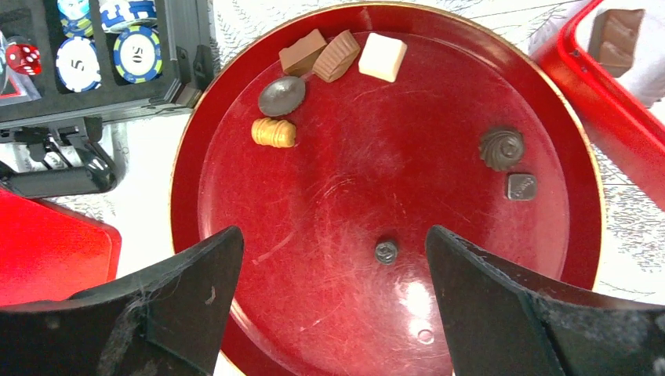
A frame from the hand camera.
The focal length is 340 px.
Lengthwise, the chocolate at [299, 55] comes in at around 35 millimeters.
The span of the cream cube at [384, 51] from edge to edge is 27 millimeters.
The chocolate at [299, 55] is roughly 21 millimeters across.
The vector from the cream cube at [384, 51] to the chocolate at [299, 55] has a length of 59 millimeters.
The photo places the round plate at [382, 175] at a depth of 250 millimeters.
